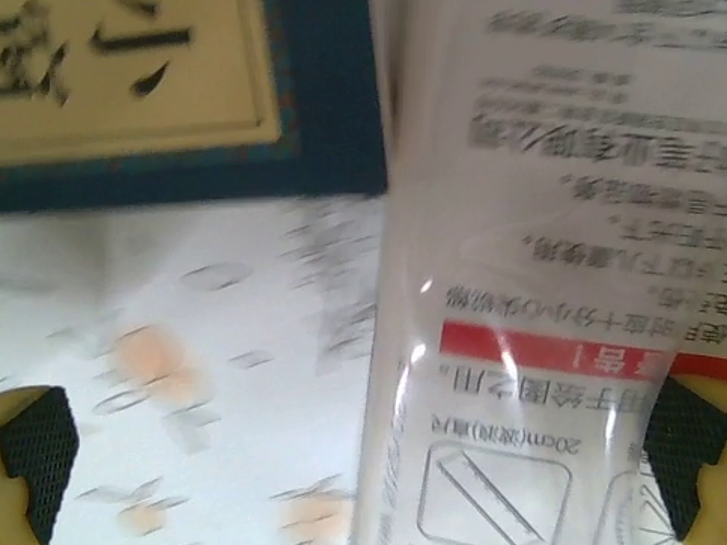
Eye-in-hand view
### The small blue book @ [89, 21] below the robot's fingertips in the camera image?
No.

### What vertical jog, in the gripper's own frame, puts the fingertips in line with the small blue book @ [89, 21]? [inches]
2.3 inches up.

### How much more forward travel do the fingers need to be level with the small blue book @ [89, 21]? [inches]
0.6 inches.

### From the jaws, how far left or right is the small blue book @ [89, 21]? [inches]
1.5 inches to the left.

